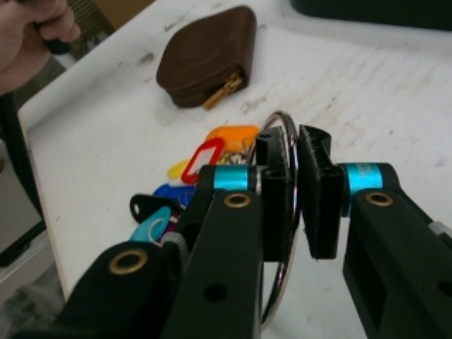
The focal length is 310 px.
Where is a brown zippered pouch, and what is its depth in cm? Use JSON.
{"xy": [204, 69], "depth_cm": 24.6}
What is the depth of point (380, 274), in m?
0.063
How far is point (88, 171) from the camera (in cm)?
27.0
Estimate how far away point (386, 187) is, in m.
0.088
